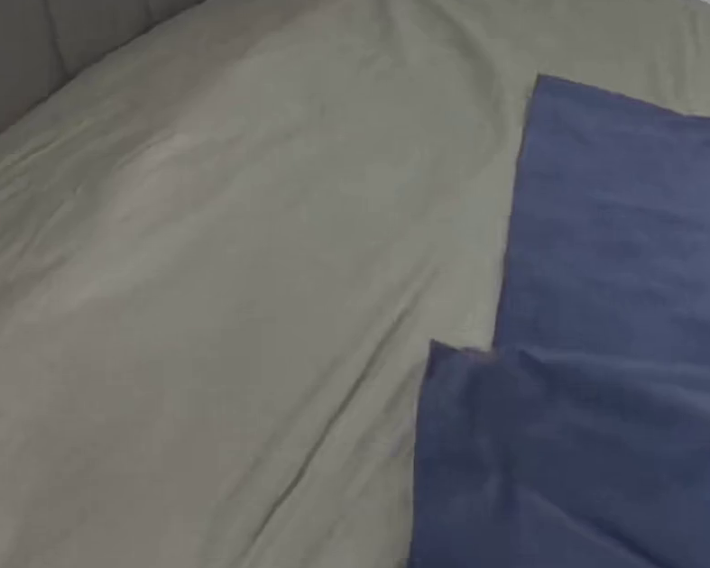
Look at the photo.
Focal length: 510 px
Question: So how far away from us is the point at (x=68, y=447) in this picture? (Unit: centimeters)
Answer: 17cm

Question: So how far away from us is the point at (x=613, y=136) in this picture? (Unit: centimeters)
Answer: 30cm

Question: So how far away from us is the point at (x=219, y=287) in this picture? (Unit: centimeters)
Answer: 22cm

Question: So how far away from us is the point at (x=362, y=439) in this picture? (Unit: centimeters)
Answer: 17cm

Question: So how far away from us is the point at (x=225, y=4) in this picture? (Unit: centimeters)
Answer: 59cm

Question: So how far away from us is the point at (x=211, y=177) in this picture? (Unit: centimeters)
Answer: 29cm

